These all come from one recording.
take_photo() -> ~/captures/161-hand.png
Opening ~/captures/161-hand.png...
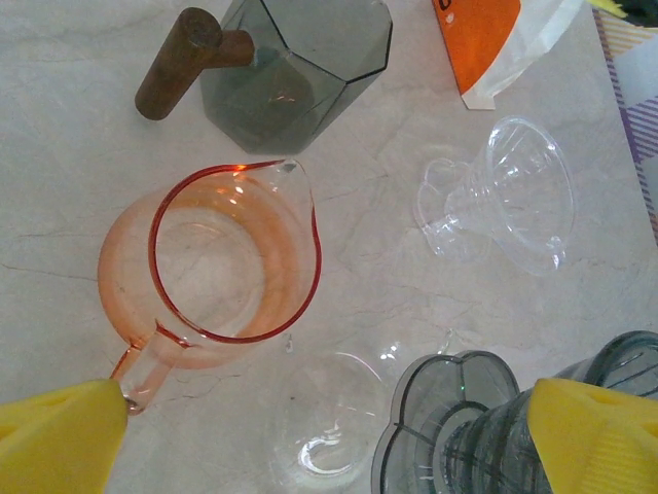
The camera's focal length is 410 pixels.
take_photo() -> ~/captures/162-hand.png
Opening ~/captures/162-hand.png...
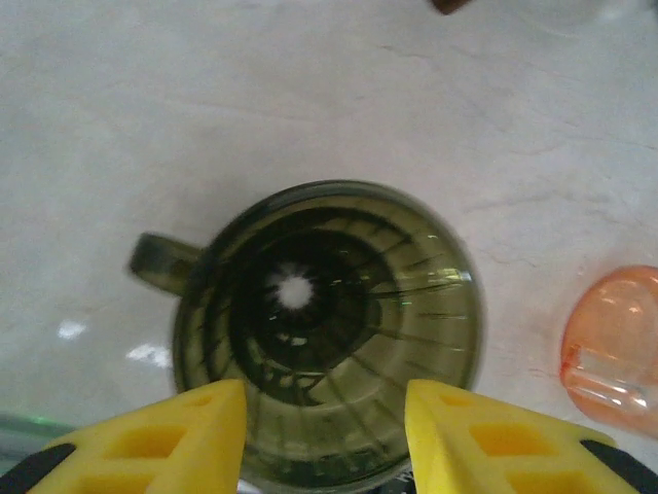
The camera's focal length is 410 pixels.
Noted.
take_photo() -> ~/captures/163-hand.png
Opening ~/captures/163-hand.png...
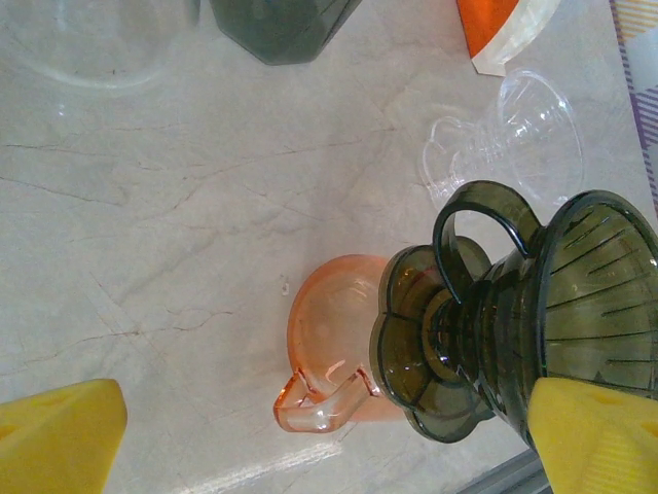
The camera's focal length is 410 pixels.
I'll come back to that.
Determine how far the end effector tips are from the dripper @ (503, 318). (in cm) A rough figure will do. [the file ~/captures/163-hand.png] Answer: The distance from the fingertips to the dripper @ (503, 318) is 7cm.
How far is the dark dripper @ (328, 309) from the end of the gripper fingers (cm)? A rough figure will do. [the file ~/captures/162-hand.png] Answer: From the fingertips, the distance to the dark dripper @ (328, 309) comes to 11cm.
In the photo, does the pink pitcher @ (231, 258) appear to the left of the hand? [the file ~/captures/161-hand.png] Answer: yep
